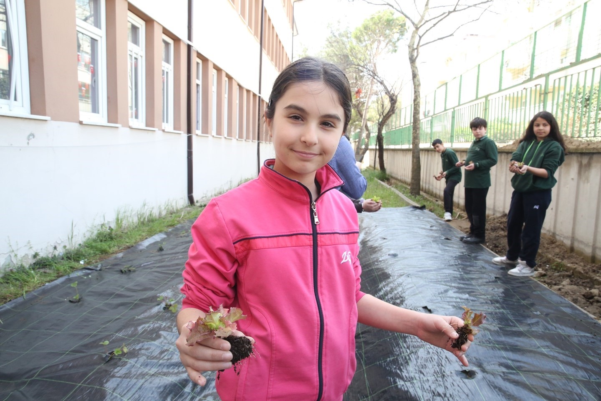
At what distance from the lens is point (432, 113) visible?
16.2 meters

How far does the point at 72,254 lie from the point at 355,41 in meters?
35.3

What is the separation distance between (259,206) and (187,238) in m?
4.71

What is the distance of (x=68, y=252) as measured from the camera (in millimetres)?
4750

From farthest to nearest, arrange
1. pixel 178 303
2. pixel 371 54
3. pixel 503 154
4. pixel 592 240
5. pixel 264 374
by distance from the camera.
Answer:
pixel 371 54 > pixel 503 154 > pixel 592 240 > pixel 178 303 > pixel 264 374

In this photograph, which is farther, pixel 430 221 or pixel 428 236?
pixel 430 221

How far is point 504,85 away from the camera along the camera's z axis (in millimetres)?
9578

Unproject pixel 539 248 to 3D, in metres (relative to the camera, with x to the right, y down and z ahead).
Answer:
(3.42, 0.69, 6.06)

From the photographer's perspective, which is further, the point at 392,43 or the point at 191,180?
the point at 392,43

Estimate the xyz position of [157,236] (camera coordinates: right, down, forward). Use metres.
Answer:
(-1.92, 0.48, 5.68)

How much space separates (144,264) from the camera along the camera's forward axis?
4.47m

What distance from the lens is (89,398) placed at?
2.24 meters

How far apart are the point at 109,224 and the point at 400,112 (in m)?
18.6

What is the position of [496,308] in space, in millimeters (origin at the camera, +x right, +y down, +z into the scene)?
(1622, 891, 3498)

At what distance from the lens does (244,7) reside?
14992mm

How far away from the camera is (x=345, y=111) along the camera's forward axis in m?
1.49

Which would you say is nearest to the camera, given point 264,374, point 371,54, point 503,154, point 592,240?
point 264,374

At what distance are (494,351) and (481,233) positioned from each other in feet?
13.6

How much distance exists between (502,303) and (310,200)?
2.92 m

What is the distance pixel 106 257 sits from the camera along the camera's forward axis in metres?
4.75

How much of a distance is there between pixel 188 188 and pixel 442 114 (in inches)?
345

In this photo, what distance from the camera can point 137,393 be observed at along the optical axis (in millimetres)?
2348

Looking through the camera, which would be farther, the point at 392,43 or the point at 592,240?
the point at 392,43
